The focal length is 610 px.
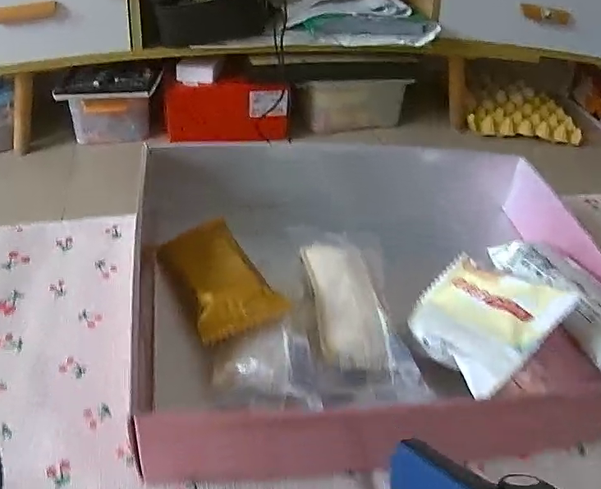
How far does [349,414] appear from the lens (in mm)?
212

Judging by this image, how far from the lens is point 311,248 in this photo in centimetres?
32.9

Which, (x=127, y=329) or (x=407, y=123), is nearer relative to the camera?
(x=127, y=329)

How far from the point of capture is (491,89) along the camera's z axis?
1360 millimetres

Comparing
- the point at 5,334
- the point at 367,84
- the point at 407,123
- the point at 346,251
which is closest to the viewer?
the point at 5,334

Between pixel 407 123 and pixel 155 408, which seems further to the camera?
pixel 407 123

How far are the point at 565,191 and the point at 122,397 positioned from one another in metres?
1.079

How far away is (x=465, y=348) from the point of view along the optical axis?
254 mm

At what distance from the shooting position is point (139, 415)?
19.7 centimetres

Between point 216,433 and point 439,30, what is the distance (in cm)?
103.7

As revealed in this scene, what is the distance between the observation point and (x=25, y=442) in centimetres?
23.3

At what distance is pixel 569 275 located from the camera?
0.992ft

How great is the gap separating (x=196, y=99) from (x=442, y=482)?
1.017 metres

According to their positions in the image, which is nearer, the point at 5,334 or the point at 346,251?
the point at 5,334

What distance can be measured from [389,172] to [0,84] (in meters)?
0.898

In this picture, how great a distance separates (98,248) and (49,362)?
0.297ft

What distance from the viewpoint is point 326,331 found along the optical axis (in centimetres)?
27.5

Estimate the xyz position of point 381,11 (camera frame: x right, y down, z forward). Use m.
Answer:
(0.156, -0.419, 1.043)

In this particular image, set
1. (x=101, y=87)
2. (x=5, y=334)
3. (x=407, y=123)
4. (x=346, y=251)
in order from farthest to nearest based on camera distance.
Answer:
1. (x=407, y=123)
2. (x=101, y=87)
3. (x=346, y=251)
4. (x=5, y=334)

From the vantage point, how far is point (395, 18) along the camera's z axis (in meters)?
1.042

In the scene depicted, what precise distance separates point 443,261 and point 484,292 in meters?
0.083

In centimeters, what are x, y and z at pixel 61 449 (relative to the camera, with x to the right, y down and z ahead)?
(-9.9, 8.6, 23.3)

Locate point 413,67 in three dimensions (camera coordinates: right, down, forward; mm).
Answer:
(226, -342, 1146)
